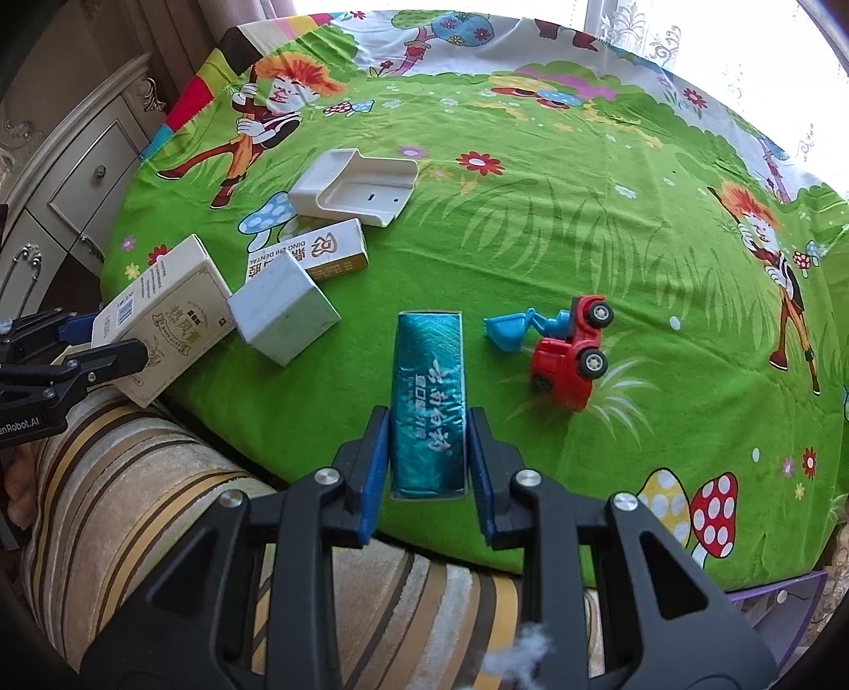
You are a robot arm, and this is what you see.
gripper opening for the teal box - 1.0 inches
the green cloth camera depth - 7.9 inches
